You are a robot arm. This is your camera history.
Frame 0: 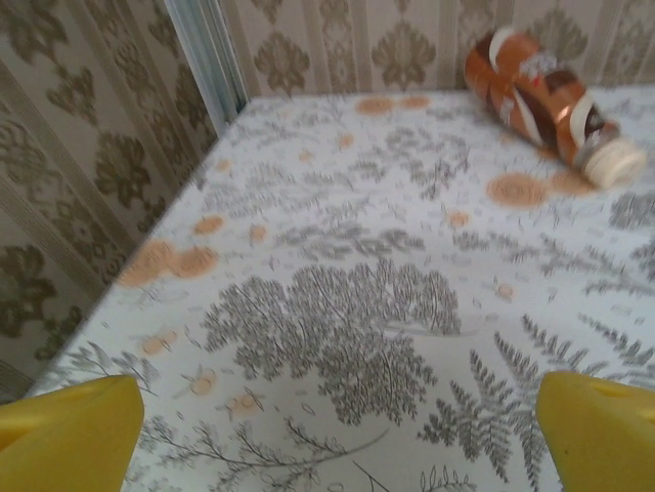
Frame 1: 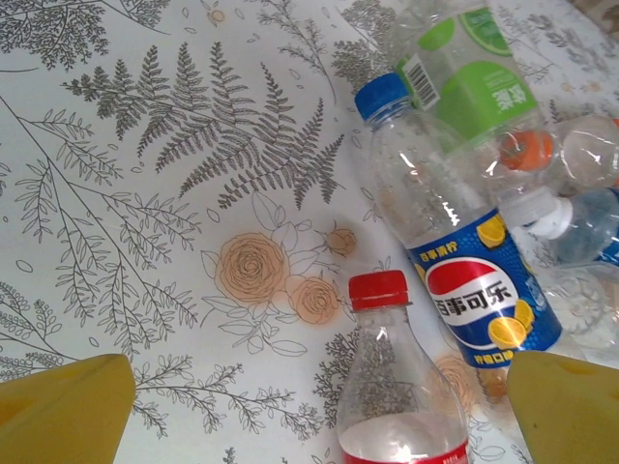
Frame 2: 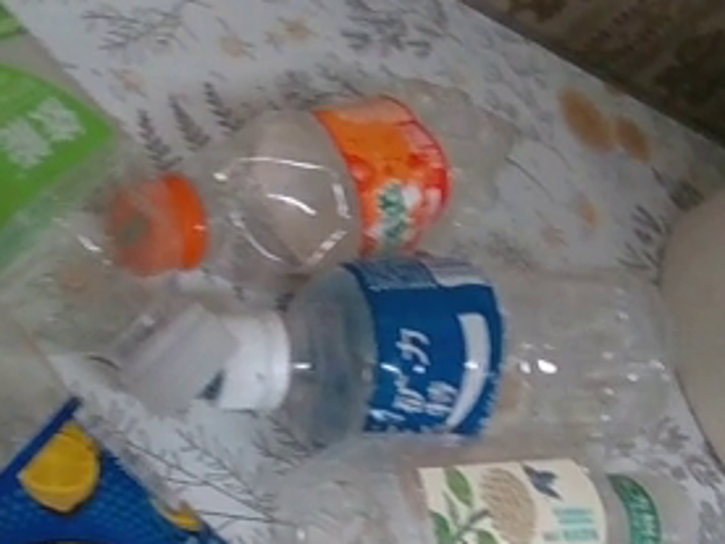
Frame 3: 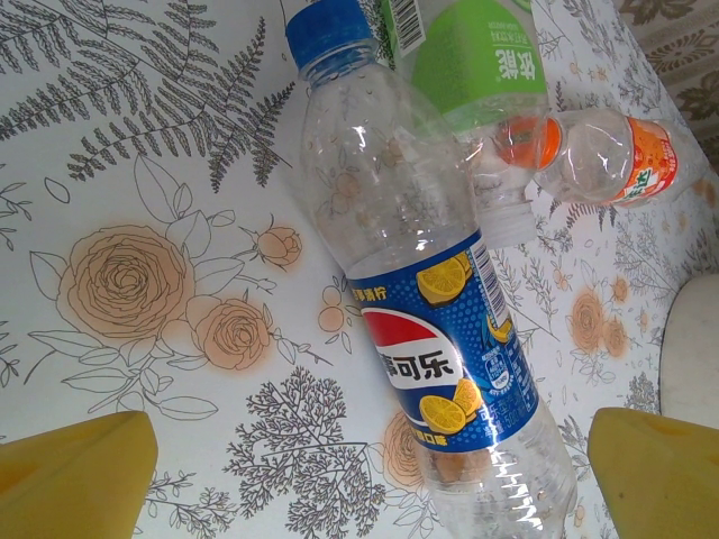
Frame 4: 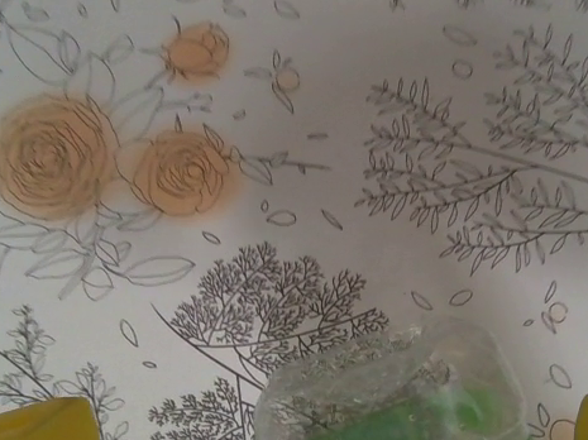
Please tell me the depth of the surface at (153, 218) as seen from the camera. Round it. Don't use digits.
Fifteen centimetres

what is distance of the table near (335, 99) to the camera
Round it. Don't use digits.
Sixteen centimetres

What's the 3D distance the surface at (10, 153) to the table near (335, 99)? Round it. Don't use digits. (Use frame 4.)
Ten centimetres

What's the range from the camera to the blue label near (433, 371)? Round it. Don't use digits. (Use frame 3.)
Sixteen centimetres

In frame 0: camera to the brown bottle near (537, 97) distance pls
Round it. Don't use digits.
Twenty-nine centimetres

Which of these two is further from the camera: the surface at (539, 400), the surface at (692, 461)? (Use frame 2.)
The surface at (692, 461)

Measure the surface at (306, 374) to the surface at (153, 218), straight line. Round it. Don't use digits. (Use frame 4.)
Seven centimetres

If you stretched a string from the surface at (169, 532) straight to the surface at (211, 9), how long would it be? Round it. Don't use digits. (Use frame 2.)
Twenty-five centimetres

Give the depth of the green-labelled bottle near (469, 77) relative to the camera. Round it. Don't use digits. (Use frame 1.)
Twenty-three centimetres

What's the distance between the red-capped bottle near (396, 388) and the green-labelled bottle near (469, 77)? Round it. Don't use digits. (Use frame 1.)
Eighteen centimetres

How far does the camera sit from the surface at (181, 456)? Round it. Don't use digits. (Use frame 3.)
Fifteen centimetres

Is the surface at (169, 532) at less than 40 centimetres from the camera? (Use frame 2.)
Yes

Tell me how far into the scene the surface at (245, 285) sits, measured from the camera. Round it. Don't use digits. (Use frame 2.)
Thirty-two centimetres

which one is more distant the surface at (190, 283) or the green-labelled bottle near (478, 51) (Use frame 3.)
The green-labelled bottle near (478, 51)

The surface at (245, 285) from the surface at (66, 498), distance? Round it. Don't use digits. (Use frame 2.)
Twelve centimetres

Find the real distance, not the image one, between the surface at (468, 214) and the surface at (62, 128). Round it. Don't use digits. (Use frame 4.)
Thirteen centimetres

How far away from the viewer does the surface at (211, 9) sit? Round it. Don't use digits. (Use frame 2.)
Forty-two centimetres

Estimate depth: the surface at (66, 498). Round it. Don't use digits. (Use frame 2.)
Twenty-one centimetres

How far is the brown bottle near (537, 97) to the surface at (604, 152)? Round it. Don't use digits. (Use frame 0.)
Six centimetres

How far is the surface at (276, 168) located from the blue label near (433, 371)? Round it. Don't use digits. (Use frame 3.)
Ten centimetres

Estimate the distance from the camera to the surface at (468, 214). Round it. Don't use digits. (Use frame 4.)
Fifteen centimetres

